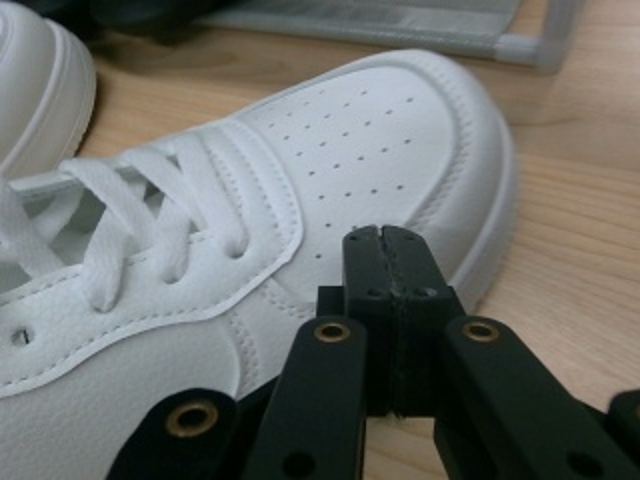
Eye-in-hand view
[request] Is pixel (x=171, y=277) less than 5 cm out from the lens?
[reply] no
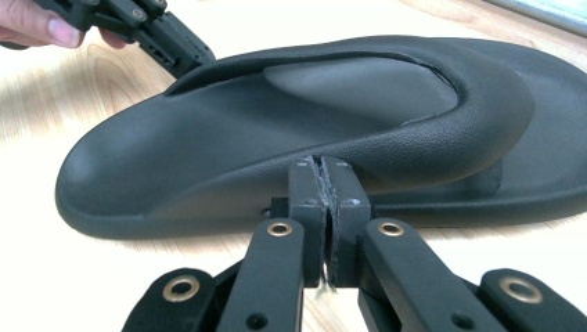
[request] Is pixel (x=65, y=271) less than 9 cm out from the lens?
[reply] no
